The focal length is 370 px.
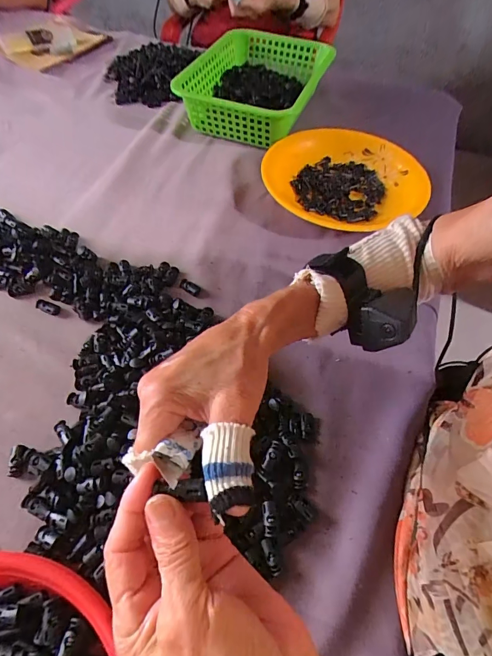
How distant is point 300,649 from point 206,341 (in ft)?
0.52

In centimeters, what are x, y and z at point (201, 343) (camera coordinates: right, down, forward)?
(-2.7, 0.9, 22.2)

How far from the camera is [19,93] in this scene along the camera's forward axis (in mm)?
709

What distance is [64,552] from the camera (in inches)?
11.97

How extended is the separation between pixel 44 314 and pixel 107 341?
9.5 cm

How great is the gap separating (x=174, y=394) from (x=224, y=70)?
2.510 ft

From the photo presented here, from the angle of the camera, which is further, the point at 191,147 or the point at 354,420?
the point at 191,147

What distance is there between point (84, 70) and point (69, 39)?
0.278 feet

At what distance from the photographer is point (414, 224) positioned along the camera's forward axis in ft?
1.09

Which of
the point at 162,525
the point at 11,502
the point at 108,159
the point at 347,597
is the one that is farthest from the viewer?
the point at 108,159

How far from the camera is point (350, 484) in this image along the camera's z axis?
1.123 ft

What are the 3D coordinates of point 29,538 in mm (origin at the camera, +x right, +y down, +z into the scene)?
(-182, 177, 309)

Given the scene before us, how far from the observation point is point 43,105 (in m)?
0.69

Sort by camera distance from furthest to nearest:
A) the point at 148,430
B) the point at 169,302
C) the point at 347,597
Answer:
1. the point at 169,302
2. the point at 347,597
3. the point at 148,430

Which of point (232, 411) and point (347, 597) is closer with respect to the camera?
point (232, 411)

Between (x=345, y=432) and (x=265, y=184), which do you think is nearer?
(x=345, y=432)

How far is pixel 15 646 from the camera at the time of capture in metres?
0.26

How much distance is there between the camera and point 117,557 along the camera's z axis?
0.18m

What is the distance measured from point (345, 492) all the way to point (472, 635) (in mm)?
123

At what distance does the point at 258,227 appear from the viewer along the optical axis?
1.745 ft

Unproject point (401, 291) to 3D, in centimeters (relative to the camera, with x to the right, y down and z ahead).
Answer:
(12.7, -3.0, 30.1)

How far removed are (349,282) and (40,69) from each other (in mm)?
912

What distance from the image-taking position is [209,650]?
14.8 cm
